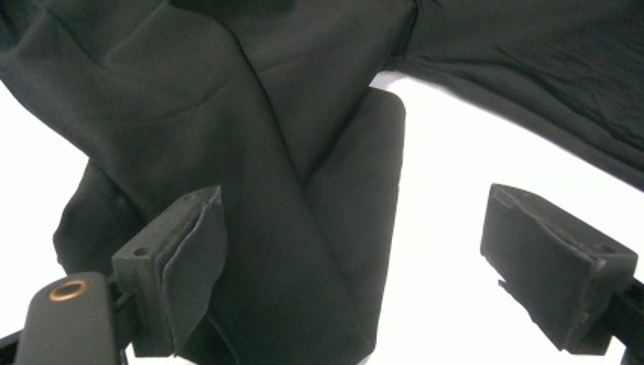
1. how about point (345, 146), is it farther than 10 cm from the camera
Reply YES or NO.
YES
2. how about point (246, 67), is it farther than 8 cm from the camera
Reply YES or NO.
YES
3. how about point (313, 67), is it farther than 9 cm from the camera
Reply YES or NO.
YES
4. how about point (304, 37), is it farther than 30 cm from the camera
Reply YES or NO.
NO
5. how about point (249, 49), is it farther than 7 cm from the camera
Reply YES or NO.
YES
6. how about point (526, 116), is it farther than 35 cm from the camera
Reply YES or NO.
NO
